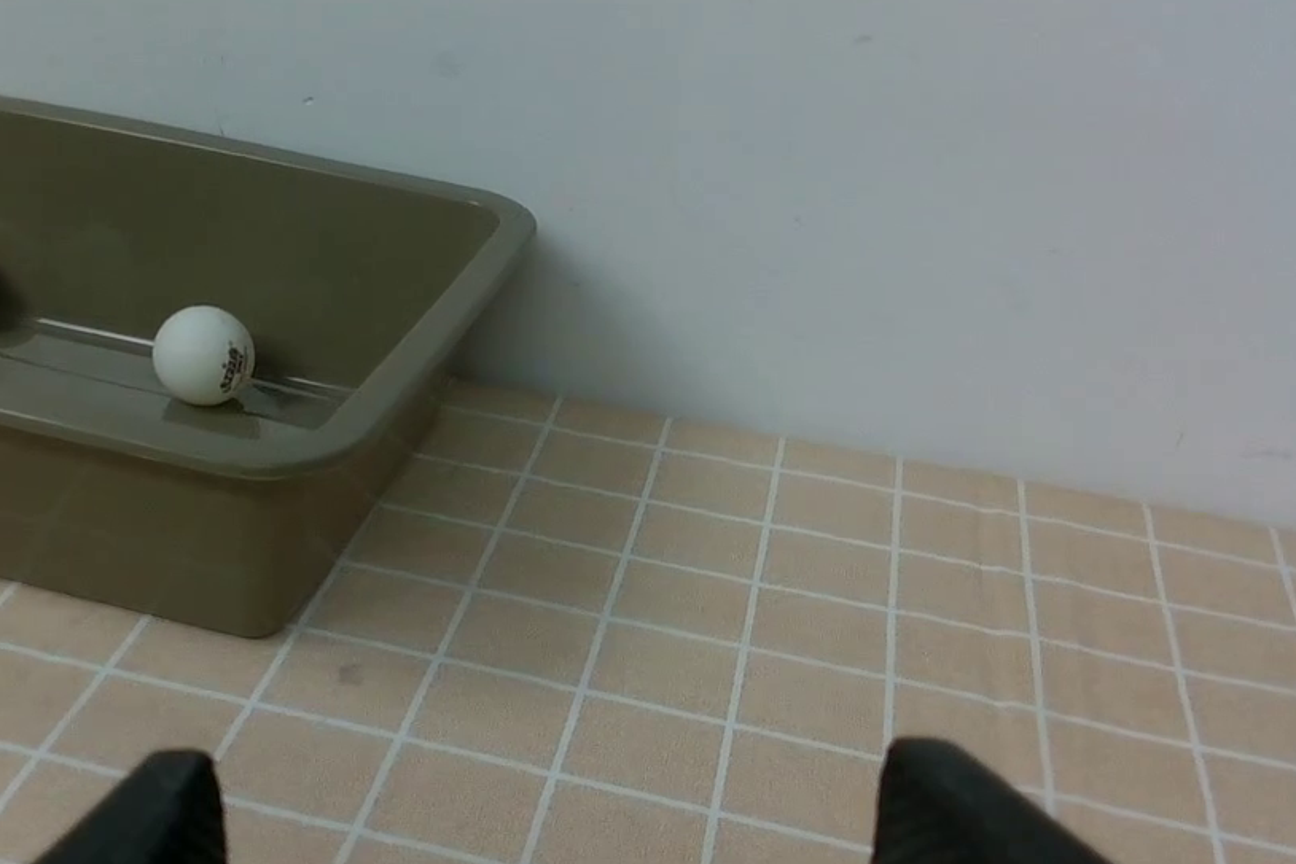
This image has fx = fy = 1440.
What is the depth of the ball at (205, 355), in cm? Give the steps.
Real size ≈ 3.9 cm
Opposite edges: (153, 355), (253, 355)
Size in pixels = 253 - 153 = 100 px
Distance = focal length · real size / size in pixels = 1440 · 3.9 / 100 = 56.2 cm
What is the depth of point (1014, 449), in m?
0.59
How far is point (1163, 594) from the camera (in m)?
0.53
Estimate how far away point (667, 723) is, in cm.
45.0
